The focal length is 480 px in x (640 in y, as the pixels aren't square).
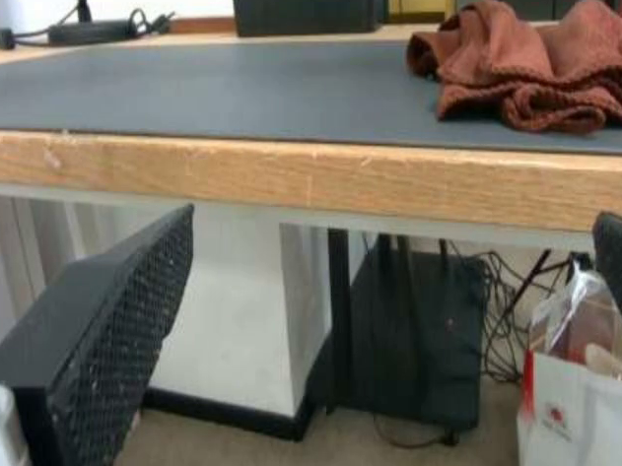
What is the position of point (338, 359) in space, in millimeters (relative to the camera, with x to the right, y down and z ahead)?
(77, 246, 1270)

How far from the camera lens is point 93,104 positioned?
338 millimetres

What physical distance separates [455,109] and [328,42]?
1.332 feet

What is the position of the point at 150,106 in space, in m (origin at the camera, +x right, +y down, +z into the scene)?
(-0.103, -0.062, 0.319)

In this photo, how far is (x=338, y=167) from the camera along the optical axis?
0.702 feet

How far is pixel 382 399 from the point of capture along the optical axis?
1.180 metres

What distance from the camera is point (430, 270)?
1.592 m

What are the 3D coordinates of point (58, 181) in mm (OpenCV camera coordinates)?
(-142, -23, 284)

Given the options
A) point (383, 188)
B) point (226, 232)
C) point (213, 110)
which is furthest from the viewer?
point (226, 232)

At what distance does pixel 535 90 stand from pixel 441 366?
108.9 cm

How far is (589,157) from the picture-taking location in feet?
0.597

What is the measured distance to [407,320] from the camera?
139.1 cm

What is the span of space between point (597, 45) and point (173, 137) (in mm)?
215

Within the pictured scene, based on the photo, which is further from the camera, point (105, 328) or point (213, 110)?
point (213, 110)

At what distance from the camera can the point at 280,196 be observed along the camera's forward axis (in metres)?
0.229

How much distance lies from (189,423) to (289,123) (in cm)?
117.3

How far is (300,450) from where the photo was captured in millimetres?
1176

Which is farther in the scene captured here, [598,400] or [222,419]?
[222,419]

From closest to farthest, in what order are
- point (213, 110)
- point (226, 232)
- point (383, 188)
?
1. point (383, 188)
2. point (213, 110)
3. point (226, 232)

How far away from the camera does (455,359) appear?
1245 millimetres

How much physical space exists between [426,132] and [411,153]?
2.3 centimetres

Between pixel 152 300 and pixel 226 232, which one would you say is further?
pixel 226 232

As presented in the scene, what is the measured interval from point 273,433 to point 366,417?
0.233 metres
